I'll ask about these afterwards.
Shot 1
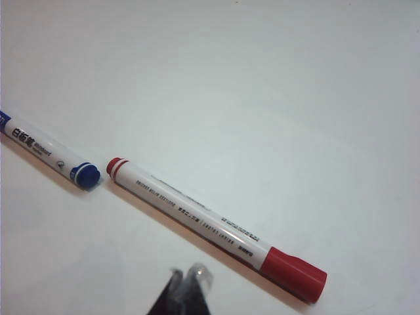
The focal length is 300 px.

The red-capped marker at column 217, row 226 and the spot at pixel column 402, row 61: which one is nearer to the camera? red-capped marker at column 217, row 226
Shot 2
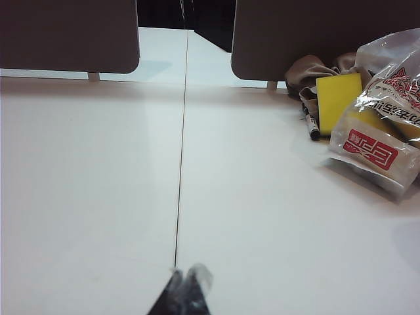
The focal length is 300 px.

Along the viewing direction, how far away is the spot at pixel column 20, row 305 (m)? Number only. 0.224
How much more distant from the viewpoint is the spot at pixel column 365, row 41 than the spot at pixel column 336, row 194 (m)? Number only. 0.245
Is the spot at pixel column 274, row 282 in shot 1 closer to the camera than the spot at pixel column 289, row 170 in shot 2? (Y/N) Y.
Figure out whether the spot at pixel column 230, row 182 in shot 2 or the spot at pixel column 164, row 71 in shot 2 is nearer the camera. spot at pixel column 230, row 182 in shot 2
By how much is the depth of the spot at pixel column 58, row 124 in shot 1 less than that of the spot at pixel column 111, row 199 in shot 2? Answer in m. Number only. 0.104
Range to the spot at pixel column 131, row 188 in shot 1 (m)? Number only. 0.186
